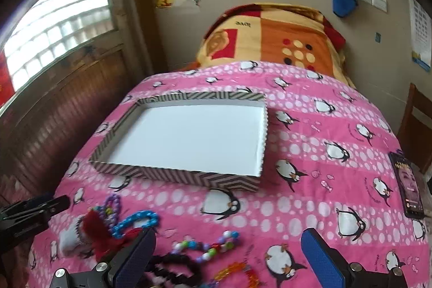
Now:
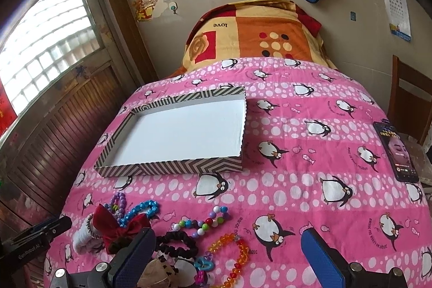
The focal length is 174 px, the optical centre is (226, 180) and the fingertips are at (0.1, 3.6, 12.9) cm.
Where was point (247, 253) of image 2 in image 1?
[256, 285]
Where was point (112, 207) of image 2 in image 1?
[105, 210]
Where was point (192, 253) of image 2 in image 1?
[195, 279]
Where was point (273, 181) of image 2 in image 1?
[289, 207]
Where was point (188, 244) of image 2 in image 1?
[191, 269]
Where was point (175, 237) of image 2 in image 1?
[177, 261]
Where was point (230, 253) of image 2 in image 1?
[237, 283]
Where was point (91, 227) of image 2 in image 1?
[80, 232]
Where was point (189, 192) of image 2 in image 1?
[195, 208]
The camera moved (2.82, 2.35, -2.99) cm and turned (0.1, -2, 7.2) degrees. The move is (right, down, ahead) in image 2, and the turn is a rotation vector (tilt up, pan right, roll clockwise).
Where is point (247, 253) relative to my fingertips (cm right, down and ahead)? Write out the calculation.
Match in image 1: (256, 285)
Lens distortion: too large to triangulate
Depth ≈ 19.4 cm
Right of the camera ≈ 2.5 cm
Down from the camera ≈ 8.8 cm
Offset = (right, down, depth) - fingertips = (2.5, 8.8, 19.4) - (0.1, 3.6, 12.9) = (2.4, 5.2, 6.5) cm
If I closed now, would that point be between the fingertips? no
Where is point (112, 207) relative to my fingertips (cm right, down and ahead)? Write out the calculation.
Match in image 1: (105, 210)
Lens distortion: too large to triangulate
Depth ≈ 26.6 cm
Right of the camera ≈ -20.8 cm
Down from the camera ≈ 5.0 cm
Offset = (right, down, depth) - fingertips = (-20.8, 5.0, 26.6) - (0.1, 3.6, 12.9) = (-20.9, 1.4, 13.7) cm
If I closed now, would that point be between the fingertips? no
